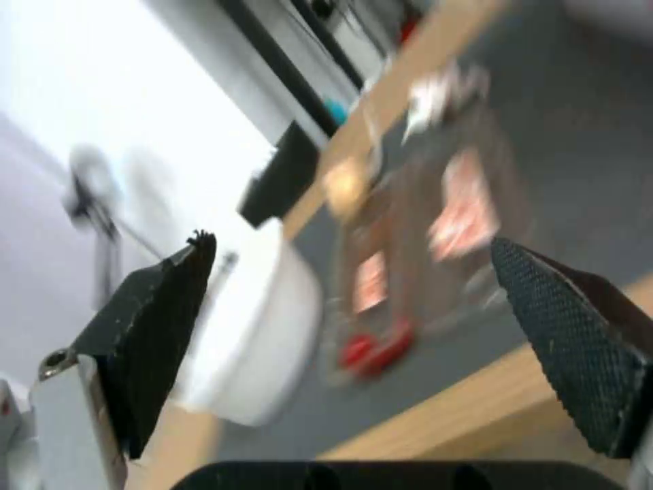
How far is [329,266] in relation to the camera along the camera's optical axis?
511mm

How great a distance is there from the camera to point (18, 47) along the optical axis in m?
0.860

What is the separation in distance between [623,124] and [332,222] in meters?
0.400

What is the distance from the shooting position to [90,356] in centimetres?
7.1

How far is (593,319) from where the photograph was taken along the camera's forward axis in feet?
0.252

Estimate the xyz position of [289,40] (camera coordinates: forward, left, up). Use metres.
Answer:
(1.354, 0.154, 0.617)

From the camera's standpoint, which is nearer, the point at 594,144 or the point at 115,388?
the point at 115,388

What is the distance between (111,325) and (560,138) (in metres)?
0.338

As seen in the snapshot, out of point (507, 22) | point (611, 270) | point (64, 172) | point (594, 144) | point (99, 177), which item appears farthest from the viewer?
point (64, 172)

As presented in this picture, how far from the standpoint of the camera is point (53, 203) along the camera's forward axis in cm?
108.9

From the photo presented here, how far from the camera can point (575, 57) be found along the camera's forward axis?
0.318 meters

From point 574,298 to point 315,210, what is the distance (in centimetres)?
61.9

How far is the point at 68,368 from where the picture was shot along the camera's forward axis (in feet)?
0.221

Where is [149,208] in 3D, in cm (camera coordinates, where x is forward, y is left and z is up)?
(105.4, 56.7, 7.9)

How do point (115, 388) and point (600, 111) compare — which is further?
point (600, 111)

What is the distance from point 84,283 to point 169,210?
509mm

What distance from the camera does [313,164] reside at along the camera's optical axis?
0.841 m

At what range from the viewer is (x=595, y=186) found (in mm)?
241

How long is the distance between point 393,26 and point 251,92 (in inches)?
86.26

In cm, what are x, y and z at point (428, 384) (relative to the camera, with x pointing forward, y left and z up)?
(27.4, -8.4, -8.9)

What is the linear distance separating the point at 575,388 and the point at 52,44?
115.3cm

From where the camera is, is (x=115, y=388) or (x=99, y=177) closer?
(x=115, y=388)

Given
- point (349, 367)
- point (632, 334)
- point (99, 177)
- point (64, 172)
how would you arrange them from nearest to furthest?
1. point (632, 334)
2. point (349, 367)
3. point (99, 177)
4. point (64, 172)
